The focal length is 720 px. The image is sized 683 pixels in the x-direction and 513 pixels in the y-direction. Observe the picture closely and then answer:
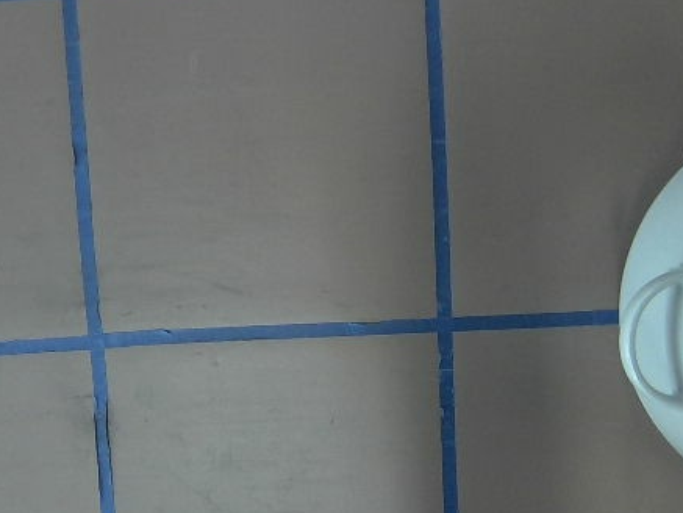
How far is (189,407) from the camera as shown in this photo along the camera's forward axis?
0.492 meters

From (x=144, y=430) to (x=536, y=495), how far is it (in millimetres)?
272

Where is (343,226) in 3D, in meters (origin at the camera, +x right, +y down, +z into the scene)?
(0.001, -0.020, 0.485)

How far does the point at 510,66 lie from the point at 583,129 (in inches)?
2.46

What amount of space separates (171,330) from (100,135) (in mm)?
140

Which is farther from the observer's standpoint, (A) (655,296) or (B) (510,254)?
(B) (510,254)

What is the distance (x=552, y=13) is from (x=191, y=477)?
391 millimetres

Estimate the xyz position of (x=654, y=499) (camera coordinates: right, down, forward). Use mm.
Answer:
(210, 164, 493)

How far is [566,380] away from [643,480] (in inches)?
3.37

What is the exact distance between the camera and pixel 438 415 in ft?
1.610

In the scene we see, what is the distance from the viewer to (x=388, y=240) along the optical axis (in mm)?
485

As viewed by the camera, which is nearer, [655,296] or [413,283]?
[655,296]

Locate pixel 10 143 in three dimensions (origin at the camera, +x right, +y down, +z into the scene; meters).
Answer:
(-0.225, -0.077, 0.483)

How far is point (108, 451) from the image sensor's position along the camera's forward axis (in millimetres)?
494

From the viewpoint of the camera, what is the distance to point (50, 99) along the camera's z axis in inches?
18.94

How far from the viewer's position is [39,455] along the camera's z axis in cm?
49.4

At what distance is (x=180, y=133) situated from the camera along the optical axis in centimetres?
48.2

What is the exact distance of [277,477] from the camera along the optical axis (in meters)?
0.494

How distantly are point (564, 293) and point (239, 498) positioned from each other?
261mm

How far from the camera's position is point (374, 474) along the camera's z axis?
1.618ft
